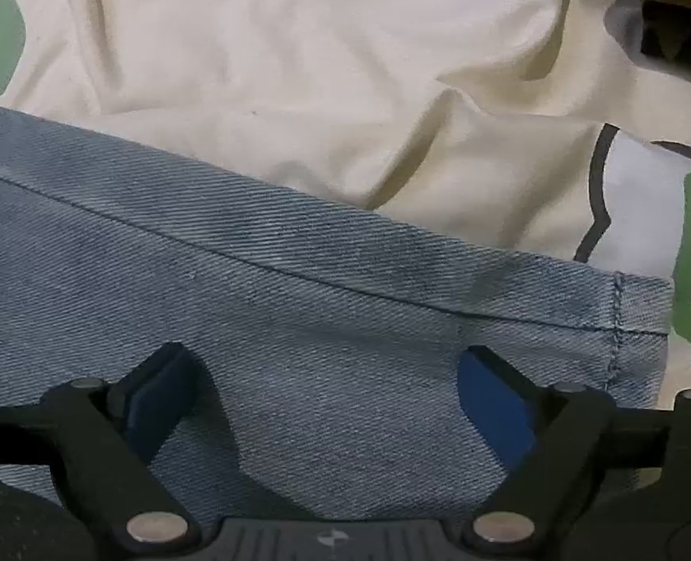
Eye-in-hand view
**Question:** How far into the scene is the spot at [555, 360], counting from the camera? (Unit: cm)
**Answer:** Around 13.6 cm.

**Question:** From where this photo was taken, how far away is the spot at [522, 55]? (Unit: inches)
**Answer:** Around 5.8 in.

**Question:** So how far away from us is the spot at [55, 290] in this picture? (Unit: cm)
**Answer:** Around 15.4 cm.

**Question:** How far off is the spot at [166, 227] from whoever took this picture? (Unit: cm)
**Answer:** Around 14.9 cm.

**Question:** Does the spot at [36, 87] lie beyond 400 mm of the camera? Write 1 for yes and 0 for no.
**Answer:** 0

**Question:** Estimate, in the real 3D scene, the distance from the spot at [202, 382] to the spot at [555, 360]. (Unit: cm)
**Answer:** Around 8.8 cm.

